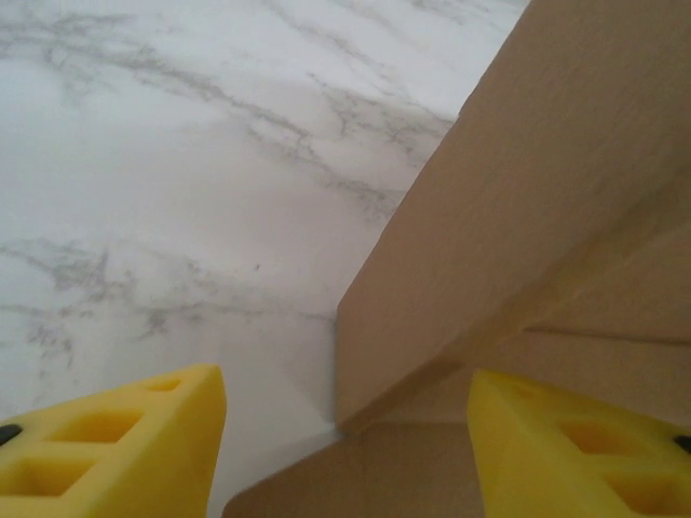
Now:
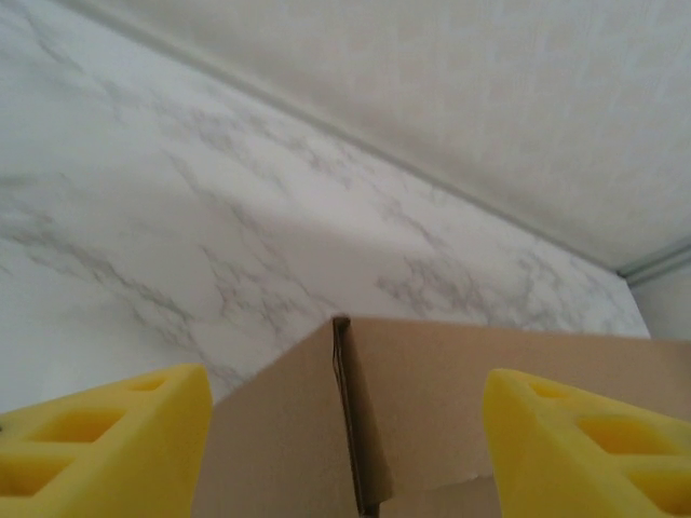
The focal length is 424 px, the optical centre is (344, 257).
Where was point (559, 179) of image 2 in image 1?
out of view
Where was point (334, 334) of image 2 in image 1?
moved
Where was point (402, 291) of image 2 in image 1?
hidden
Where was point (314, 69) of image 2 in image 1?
out of view
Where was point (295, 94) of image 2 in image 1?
out of view
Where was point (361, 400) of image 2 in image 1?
moved
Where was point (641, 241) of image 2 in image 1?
out of view
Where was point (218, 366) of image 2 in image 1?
[348, 180]
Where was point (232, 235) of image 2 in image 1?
[340, 65]
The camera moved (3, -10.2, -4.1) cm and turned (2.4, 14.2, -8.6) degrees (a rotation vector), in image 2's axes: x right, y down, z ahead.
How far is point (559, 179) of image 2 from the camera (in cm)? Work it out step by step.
Same point in image 1: out of view, so can't triangulate
Depth by eye ≈ 57.1 cm
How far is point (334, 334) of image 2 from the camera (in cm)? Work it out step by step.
Same point in image 1: it moved, so can't triangulate
Depth by eye ≈ 12.2 cm
